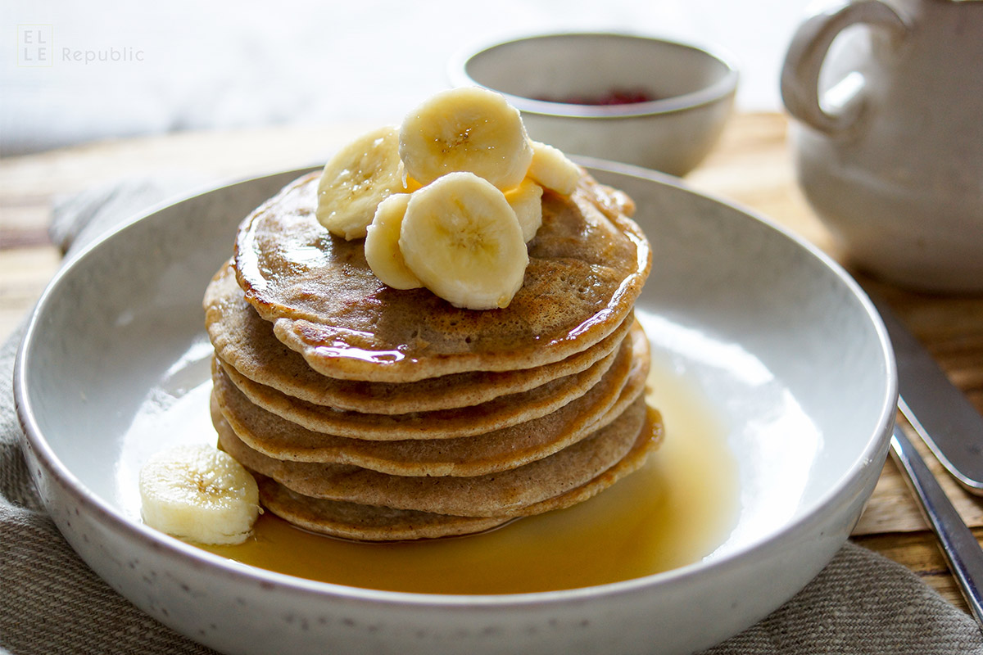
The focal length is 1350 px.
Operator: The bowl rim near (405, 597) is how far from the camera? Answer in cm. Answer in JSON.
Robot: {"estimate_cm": 29.1}
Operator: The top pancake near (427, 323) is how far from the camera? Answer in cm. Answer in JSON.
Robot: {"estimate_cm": 34.1}
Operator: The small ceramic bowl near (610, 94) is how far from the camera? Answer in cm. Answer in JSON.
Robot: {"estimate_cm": 58.5}
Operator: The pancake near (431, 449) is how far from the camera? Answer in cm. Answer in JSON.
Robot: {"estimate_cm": 34.9}
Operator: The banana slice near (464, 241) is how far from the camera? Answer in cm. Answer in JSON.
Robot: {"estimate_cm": 33.6}
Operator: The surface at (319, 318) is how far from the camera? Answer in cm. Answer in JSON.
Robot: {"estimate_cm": 34.2}
